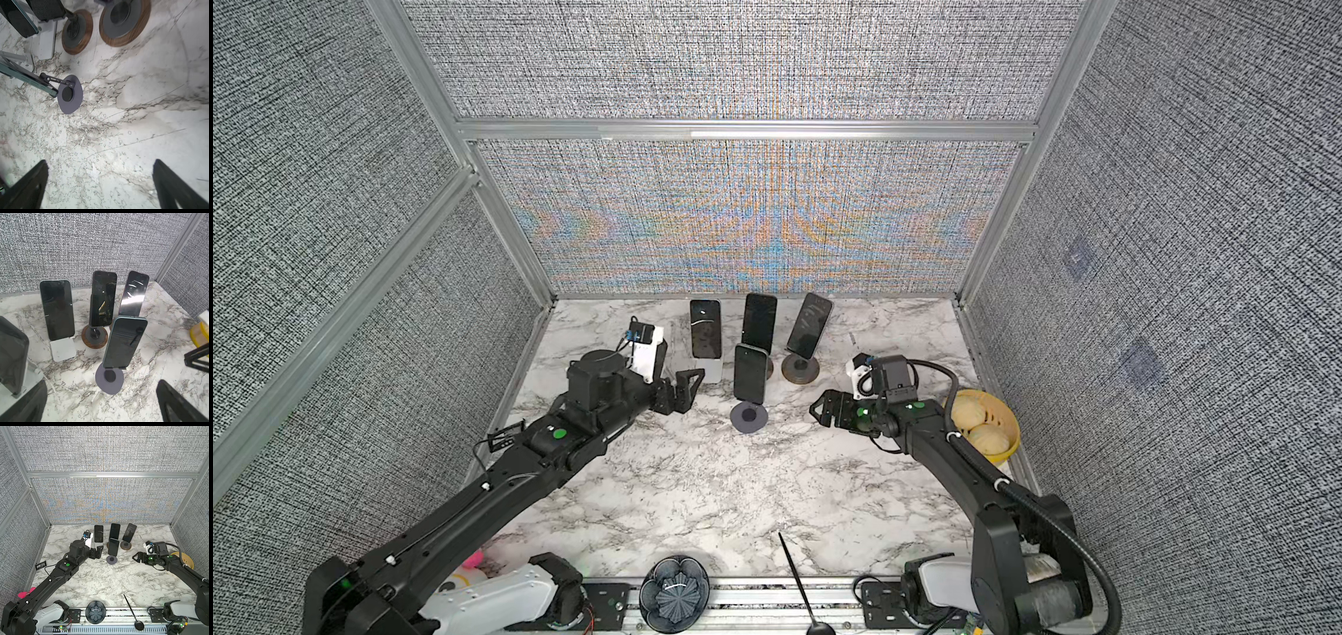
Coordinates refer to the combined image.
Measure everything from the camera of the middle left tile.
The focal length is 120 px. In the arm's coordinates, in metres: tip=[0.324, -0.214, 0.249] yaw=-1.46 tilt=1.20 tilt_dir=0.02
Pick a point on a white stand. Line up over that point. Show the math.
White stand: pixel (0, 399)
Spot straight below the gripper: (76, 415)
Error right in the picture ≈ -0.171 m
Error up in the picture ≈ 0.025 m
Picture right, in the arm's axes = (cos(yaw), sin(yaw)) = (cos(-1.46), sin(-1.46)) = (0.111, -0.994)
Picture up, in the arm's axes = (-sin(yaw), cos(yaw)) = (0.994, 0.111)
Move = error right * picture right + error up * picture up = -0.171 * (0.111, -0.994) + 0.025 * (0.994, 0.111) = (0.006, 0.173) m
New position = tip + move = (0.324, -0.214) + (0.006, 0.173) = (0.330, -0.041) m
Distance to move = sqrt(0.006^2 + 0.173^2) = 0.173 m
Lined up to begin with (within 0.02 m)? 0.173 >= 0.02, so no
